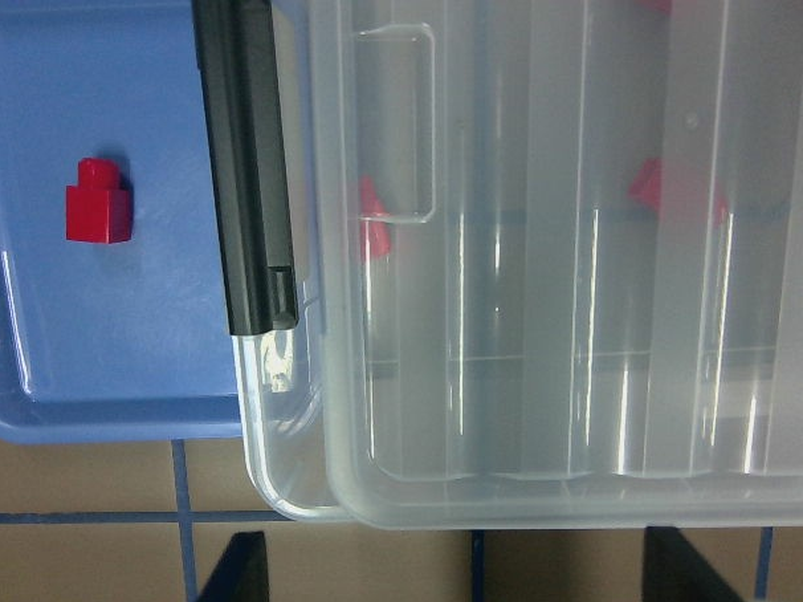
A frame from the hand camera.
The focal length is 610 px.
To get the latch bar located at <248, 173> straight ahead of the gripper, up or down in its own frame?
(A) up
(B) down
A

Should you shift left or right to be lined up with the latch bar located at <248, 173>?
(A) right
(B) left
B

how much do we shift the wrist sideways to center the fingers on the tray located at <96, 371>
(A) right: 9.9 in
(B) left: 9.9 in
B

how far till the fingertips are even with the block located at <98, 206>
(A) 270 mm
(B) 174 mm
A

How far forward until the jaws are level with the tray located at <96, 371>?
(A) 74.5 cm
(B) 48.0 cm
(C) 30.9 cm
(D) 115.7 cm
C

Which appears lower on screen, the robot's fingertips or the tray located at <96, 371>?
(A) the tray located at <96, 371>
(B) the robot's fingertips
B

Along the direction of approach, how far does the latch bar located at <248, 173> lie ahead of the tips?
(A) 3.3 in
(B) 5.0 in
B

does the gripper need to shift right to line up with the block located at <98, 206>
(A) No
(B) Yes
A

